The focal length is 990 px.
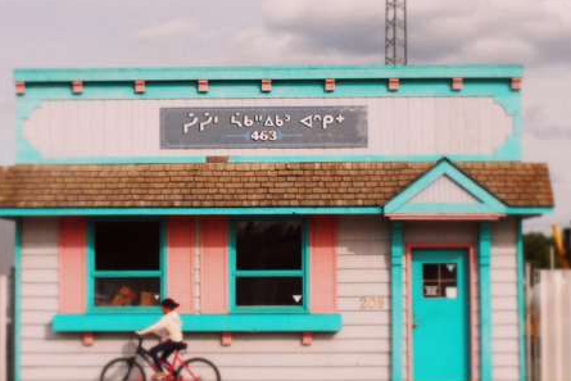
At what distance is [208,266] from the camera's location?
49.3 feet

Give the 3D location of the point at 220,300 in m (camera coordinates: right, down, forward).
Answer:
(-1.00, 1.67, 14.97)

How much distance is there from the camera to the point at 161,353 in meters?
14.1

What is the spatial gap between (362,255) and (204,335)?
269 centimetres

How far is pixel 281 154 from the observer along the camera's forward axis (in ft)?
50.2

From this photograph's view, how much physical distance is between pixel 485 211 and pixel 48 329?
678 centimetres

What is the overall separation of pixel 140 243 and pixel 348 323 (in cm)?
339

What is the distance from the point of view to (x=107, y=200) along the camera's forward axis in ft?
47.6

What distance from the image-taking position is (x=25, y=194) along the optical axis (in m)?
14.5

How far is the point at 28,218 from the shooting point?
1501cm

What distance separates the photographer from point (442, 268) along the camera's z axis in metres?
15.4

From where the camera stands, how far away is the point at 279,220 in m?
15.2

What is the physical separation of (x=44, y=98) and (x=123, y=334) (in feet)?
12.7

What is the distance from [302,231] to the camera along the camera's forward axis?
15.1m

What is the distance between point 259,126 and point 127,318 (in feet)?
11.7

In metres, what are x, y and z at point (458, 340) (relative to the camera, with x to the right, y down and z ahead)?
(2.63, 2.29, 15.30)

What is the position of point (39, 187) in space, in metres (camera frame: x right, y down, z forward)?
(-3.69, -0.04, 14.63)

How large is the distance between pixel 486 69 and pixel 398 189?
2.36 metres
